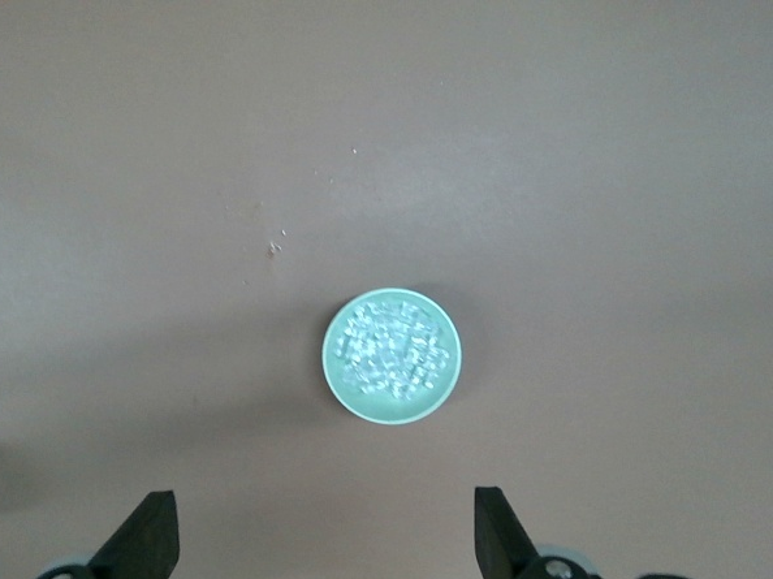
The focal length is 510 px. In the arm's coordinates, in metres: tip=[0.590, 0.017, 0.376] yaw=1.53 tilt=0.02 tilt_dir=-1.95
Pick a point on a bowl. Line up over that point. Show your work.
Bowl: at (391, 357)
Spot straight below the gripper: (352, 336)
Offset right in the image ≈ 0.039 m
Offset up in the image ≈ -0.023 m
Image right, in the arm's axes = (cos(yaw), sin(yaw)) = (cos(1.53), sin(1.53)) = (0.041, 0.999)
Image up, in the arm's axes = (-sin(yaw), cos(yaw)) = (-0.999, 0.041)
Move = offset right × image right + offset up × image up = 0.039 × (0.041, 0.999) + (-0.023) × (-0.999, 0.041) = (0.025, 0.038) m
Goal = tip + move = (0.590, 0.017) + (0.025, 0.038) = (0.615, 0.055) m
Length of the move = √(0.025² + 0.038²) = 0.045 m
Lined up before moving (within 0.02 m)? 0.045 ≥ 0.02, so no
